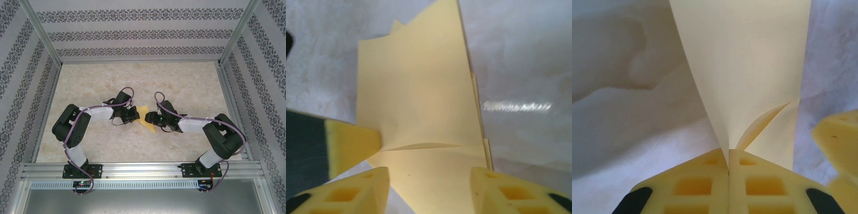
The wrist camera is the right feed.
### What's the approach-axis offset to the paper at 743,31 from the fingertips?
Still 34 mm.

